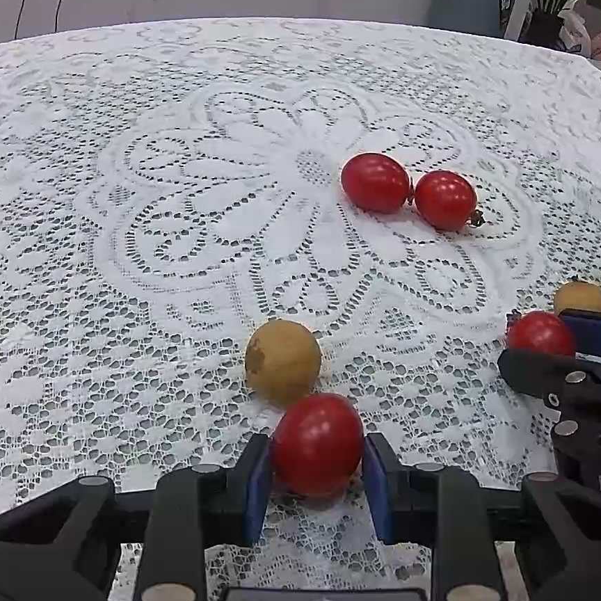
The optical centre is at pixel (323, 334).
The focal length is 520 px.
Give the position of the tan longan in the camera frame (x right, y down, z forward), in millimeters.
[-13, 13, 172]

